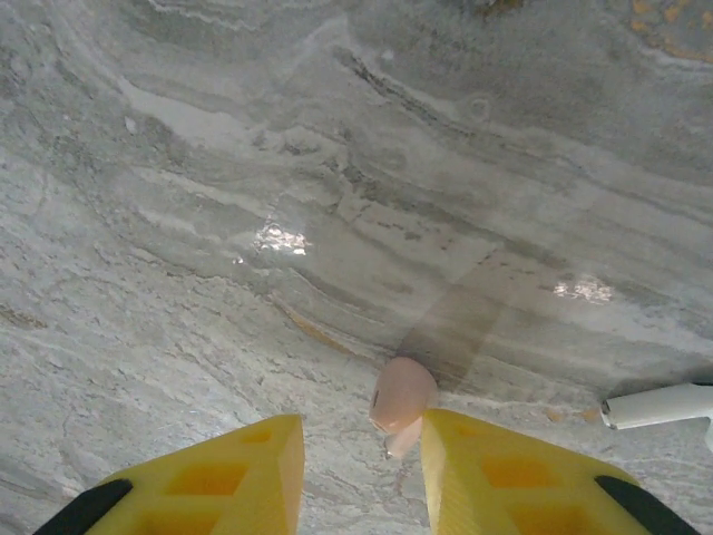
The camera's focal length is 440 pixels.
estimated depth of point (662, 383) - 88 mm.
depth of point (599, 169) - 72 mm.
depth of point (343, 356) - 104 mm.
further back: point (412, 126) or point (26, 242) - Point (26, 242).
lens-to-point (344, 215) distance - 86 mm.
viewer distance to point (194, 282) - 103 mm.
